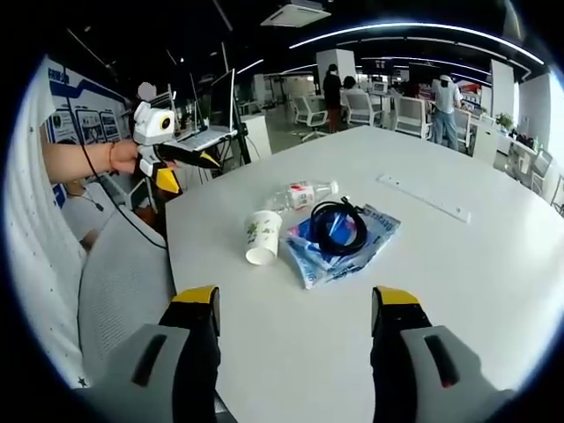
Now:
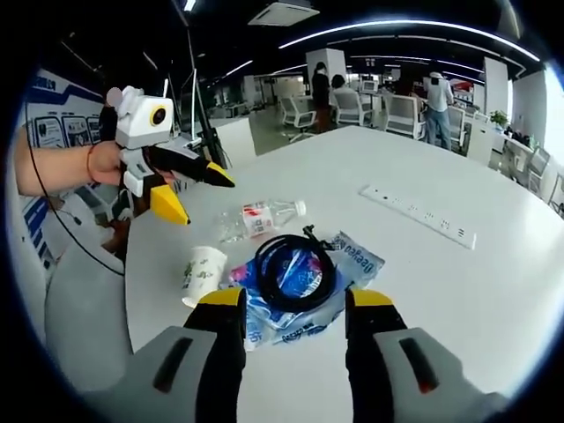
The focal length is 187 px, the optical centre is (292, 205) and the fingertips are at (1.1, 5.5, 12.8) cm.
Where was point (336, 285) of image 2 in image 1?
[366, 239]
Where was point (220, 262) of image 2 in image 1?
[278, 223]
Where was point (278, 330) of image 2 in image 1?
[329, 269]
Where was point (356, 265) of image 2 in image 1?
[380, 226]
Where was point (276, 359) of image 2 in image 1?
[328, 293]
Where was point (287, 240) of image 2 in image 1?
[331, 205]
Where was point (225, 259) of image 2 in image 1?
[281, 221]
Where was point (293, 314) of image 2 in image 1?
[339, 257]
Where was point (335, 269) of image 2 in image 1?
[365, 228]
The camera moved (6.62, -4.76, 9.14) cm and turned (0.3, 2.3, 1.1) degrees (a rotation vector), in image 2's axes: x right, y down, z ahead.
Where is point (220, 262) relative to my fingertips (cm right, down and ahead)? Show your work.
In image 1: (278, 223)
Lens distortion: too large to triangulate
Depth by eye ≈ 25.0 cm
Right of the camera ≈ -10.5 cm
Down from the camera ≈ 8.3 cm
Offset = (right, down, depth) - fingertips = (-10.5, 8.3, 25.0) - (1.1, 5.5, 12.8) = (-11.6, 2.8, 12.2) cm
Would the fingertips close on that exact spot? no
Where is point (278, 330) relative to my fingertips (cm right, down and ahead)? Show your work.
In image 1: (329, 269)
Lens distortion: too large to triangulate
Depth by eye ≈ 18.9 cm
Right of the camera ≈ -1.7 cm
Down from the camera ≈ 15.2 cm
Offset = (right, down, depth) - fingertips = (-1.7, 15.2, 18.9) - (1.1, 5.5, 12.8) = (-2.8, 9.7, 6.1) cm
Would the fingertips close on that exact spot? no
